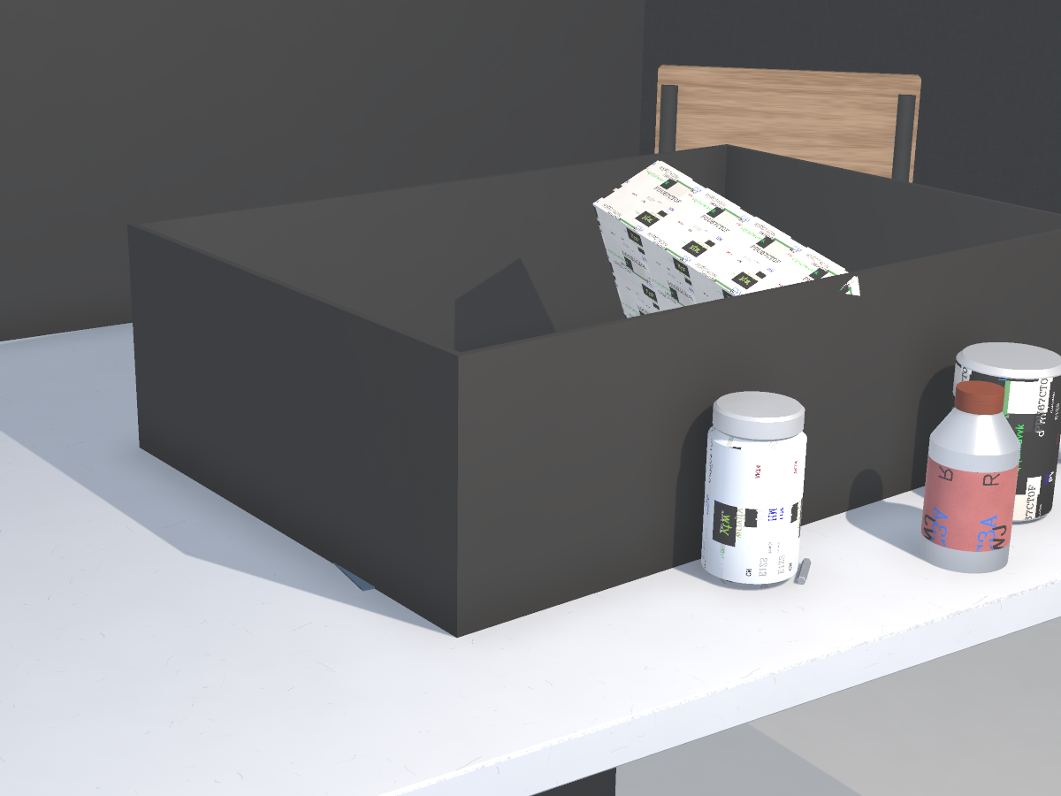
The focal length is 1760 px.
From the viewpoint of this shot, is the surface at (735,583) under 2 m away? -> yep
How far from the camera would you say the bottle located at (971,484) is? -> 1.10 m
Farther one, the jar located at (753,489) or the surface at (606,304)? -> the surface at (606,304)
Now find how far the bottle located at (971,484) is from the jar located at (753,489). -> 0.15 m
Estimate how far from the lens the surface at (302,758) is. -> 0.88 m
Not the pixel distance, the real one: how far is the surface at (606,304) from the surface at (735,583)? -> 0.52 m
